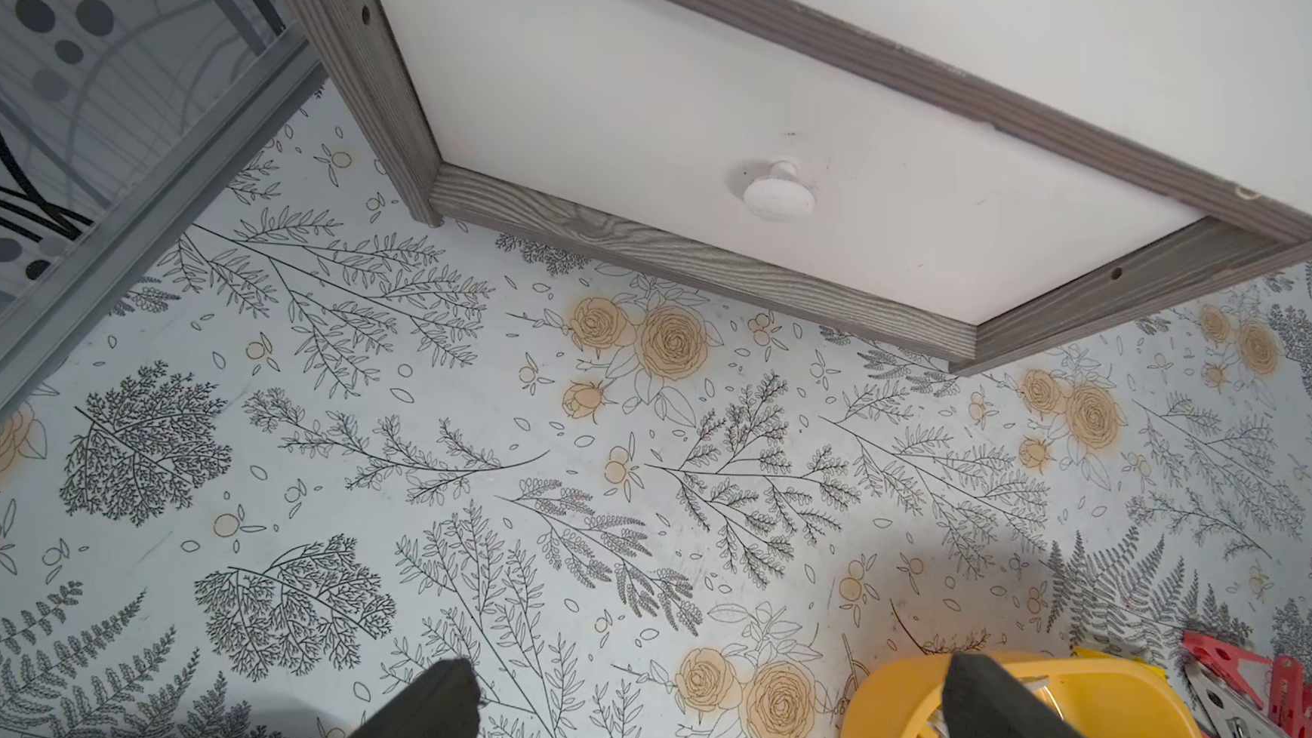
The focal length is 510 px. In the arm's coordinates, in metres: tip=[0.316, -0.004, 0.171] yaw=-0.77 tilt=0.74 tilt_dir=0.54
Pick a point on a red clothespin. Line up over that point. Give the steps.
Red clothespin: at (1214, 655)
Spot straight below the gripper: (627, 581)
Error right in the picture ≈ 0.349 m
Error up in the picture ≈ -0.047 m
Picture right, in the arm's axes = (cos(yaw), sin(yaw)) = (cos(-0.77), sin(-0.77)) = (0.718, -0.696)
Picture up, in the arm's axes = (-sin(yaw), cos(yaw)) = (0.696, 0.718)
Move = error right × picture right + error up × picture up = 0.349 × (0.718, -0.696) + (-0.047) × (0.696, 0.718) = (0.218, -0.277) m
Target = tip + move = (0.316, -0.004) + (0.218, -0.277) = (0.534, -0.281) m
Length of the move = √(0.218² + (-0.277)²) = 0.352 m
Lined up to begin with (within 0.02 m)? 0.352 ≥ 0.02, so no
